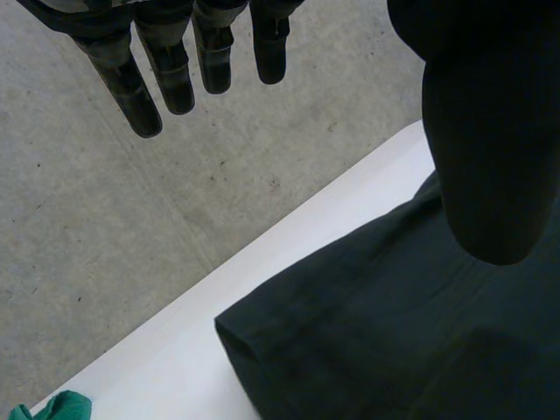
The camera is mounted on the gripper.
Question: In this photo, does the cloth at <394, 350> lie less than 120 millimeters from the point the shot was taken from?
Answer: No.

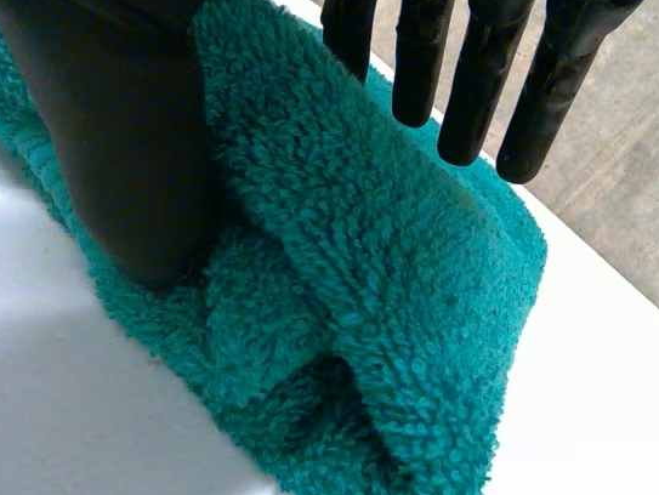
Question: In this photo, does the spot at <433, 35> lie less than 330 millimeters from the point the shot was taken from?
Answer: Yes.

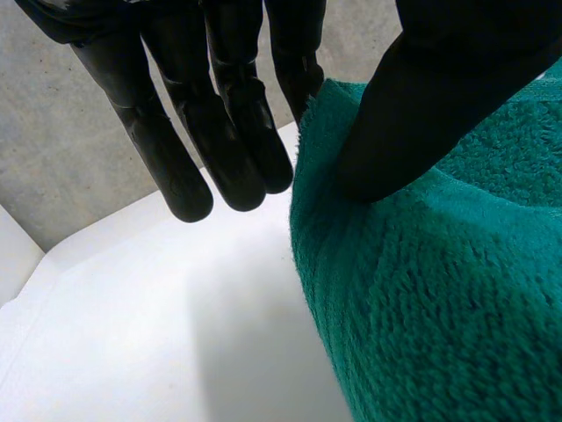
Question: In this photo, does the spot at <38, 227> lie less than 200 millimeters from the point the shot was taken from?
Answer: No.

